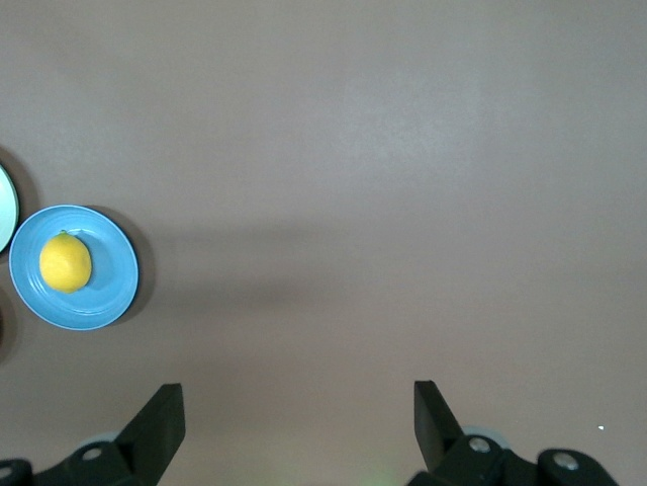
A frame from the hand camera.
Suppose a drawer is sized exactly for the blue plate at (95, 306). Could the lemon go in it? yes
After exchanging the two side halves of this picture, would the right half contain the lemon? yes
Held up at the same distance, which would hide a larger area of the wall behind it, the lemon or the blue plate at (95, 306)? the blue plate
The blue plate at (95, 306) should sit in the middle of the final image. Trimming is not allowed, only adding canvas: which side, right or left? left
In an unaltered print of this photo, which half, left or right, should you tell a friend to check for the lemon? left
